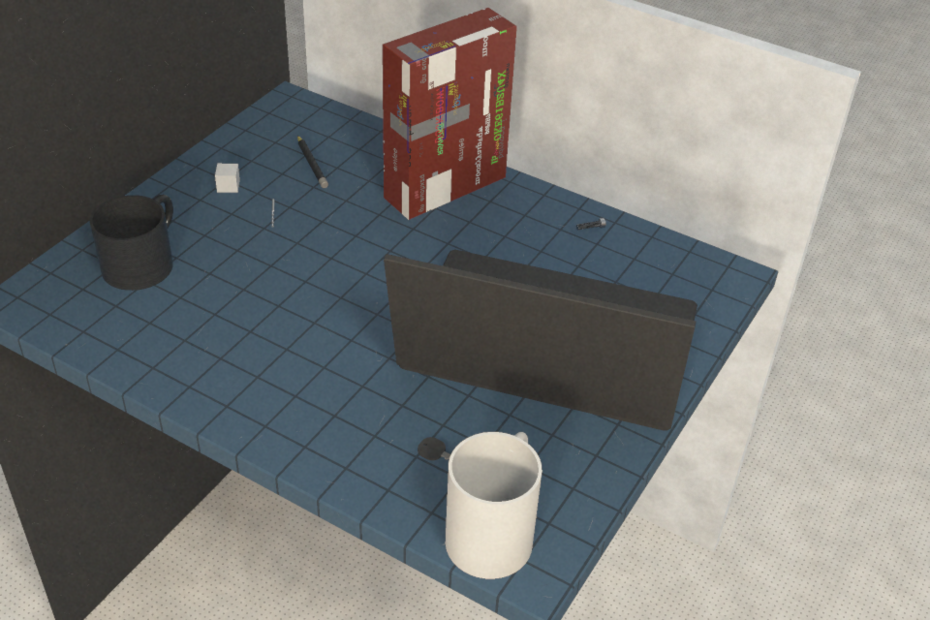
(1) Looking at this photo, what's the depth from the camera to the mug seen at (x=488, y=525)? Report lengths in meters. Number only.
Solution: 1.08
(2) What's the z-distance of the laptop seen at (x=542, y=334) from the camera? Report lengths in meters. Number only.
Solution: 1.21
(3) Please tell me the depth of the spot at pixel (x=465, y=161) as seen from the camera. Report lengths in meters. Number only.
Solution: 1.54
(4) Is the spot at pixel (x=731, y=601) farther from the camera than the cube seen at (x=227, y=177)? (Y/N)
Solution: Y
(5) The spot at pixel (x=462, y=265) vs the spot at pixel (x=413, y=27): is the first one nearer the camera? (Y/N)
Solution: Y
